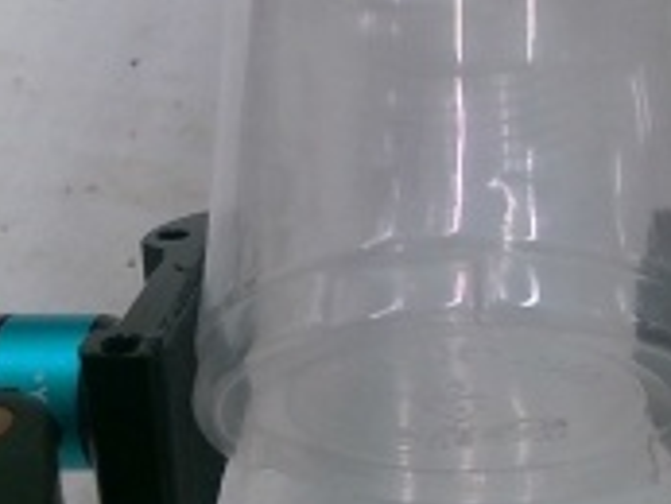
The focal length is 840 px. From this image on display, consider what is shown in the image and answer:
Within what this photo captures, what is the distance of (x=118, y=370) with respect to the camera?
0.079m

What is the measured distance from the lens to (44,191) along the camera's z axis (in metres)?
0.244

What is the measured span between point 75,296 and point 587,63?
0.180m

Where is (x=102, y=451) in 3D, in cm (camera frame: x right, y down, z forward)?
(-2.3, 1.9, 8.2)

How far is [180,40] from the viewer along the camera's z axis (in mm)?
269

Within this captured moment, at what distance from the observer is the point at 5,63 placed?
0.264 m

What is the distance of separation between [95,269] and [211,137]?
5.2 cm

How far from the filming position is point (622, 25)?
0.083 m

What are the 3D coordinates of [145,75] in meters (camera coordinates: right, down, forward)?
(-0.058, -0.054, 0.263)

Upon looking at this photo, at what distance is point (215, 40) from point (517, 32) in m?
0.203

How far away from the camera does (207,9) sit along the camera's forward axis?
0.275m

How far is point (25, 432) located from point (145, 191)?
0.591ft

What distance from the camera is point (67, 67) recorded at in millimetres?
263

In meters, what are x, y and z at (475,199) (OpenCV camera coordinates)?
(0.012, -0.005, 0.073)

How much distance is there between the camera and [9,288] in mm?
230

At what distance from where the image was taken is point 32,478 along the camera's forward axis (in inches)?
2.51
